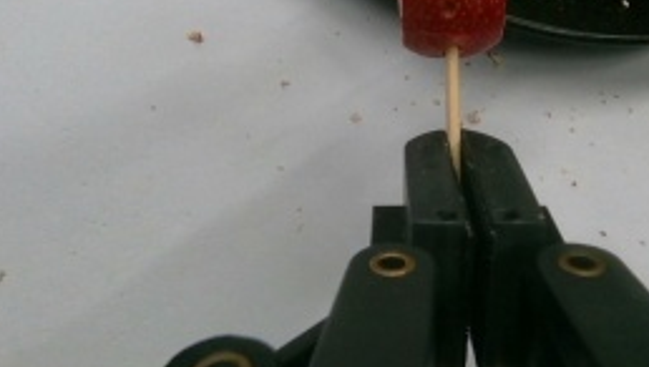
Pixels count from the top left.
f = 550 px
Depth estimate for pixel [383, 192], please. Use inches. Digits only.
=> 5.8
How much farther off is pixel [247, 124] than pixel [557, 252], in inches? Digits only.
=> 3.5
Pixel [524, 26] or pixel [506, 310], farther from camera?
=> pixel [524, 26]
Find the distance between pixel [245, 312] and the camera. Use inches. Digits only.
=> 5.1
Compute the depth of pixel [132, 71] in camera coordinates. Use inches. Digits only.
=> 6.4
